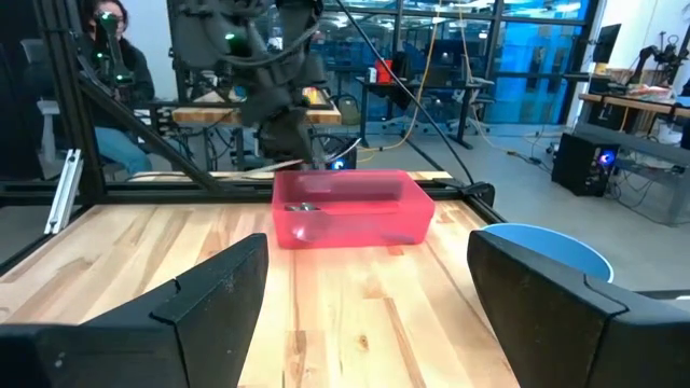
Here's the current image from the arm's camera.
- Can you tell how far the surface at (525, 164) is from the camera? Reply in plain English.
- It's about 389 centimeters away.
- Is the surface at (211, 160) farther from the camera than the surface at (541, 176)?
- no
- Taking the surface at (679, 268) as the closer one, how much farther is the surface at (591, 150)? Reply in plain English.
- I'd say 94 centimeters.
